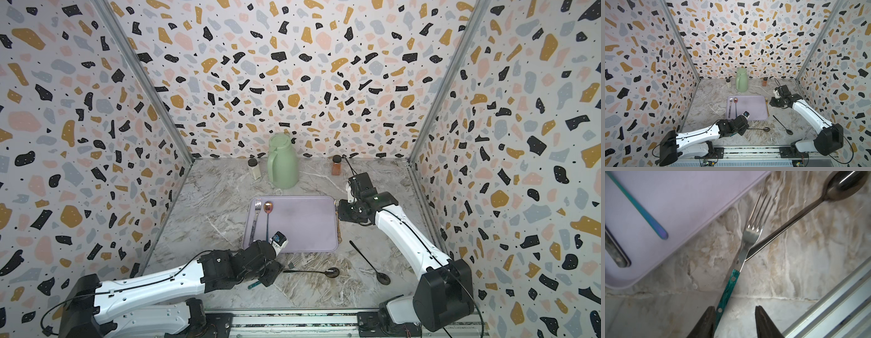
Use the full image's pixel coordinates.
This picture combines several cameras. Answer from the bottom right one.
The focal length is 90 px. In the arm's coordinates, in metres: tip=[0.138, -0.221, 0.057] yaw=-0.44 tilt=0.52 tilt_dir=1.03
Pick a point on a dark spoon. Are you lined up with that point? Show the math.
Dark spoon: pixel (846, 185)
Going straight down, the gripper lands at: (735, 293)
Error right in the picture ≈ 0.161 m
Error up in the picture ≈ 0.147 m
Picture right, in the arm's axes = (cos(yaw), sin(yaw)) = (cos(-0.44), sin(-0.44)) = (0.905, -0.426)
Picture up, in the arm's axes = (-sin(yaw), cos(yaw)) = (0.426, 0.905)
Move = error right × picture right + error up × picture up = 0.161 × (0.905, -0.426) + 0.147 × (0.426, 0.905) = (0.208, 0.064) m
New position = tip + move = (0.138, -0.221) + (0.208, 0.064) = (0.346, -0.157) m
Length of the move = √(0.208² + 0.064²) = 0.218 m
Lined up (within 0.02 m)? 0.218 ≥ 0.02, so no
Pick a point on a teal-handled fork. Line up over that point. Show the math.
Teal-handled fork: pixel (751, 234)
Going straight down, the gripper lands at: (735, 293)
Error right in the picture ≈ 0.024 m
Error up in the picture ≈ 0.084 m
Picture right, in the arm's axes = (cos(yaw), sin(yaw)) = (cos(-0.44), sin(-0.44)) = (0.905, -0.426)
Picture up, in the arm's axes = (-sin(yaw), cos(yaw)) = (0.426, 0.905)
Move = error right × picture right + error up × picture up = 0.024 × (0.905, -0.426) + 0.084 × (0.426, 0.905) = (0.058, 0.066) m
New position = tip + move = (0.138, -0.221) + (0.058, 0.066) = (0.196, -0.155) m
Length of the move = √(0.058² + 0.066²) = 0.088 m
Lined up already (within 0.02 m)? 0.088 ≥ 0.02, so no
